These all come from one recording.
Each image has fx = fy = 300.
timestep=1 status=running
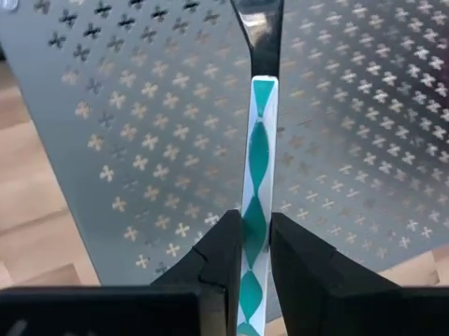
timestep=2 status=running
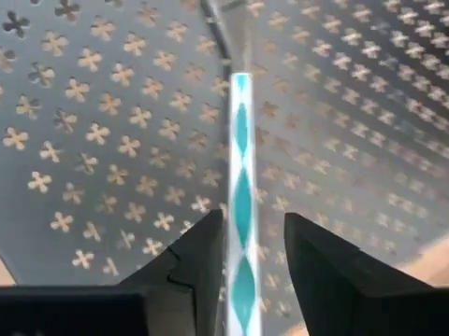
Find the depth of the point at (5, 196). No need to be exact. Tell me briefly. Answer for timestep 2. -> It's roughly 10 centimeters from the lens.
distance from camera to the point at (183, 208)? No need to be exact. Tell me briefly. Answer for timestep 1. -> Depth: 15 centimeters.
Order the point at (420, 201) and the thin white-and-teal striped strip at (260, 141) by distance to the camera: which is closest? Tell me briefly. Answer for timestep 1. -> The thin white-and-teal striped strip at (260, 141) is closer to the camera.
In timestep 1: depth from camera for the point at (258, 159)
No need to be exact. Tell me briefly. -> About 10 centimeters.
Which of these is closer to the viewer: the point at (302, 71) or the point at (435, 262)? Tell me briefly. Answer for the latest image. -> The point at (302, 71) is nearer.
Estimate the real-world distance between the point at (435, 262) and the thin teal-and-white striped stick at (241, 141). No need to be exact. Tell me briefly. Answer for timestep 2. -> Roughly 36 centimeters.
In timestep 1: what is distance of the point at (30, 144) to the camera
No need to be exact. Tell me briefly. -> 26 centimeters.
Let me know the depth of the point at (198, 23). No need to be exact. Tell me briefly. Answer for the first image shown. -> 15 centimeters from the camera.
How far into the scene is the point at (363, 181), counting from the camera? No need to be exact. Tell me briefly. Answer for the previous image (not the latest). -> 17 centimeters or so.
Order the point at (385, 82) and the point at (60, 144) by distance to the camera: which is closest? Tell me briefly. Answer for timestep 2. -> The point at (60, 144), it seems.
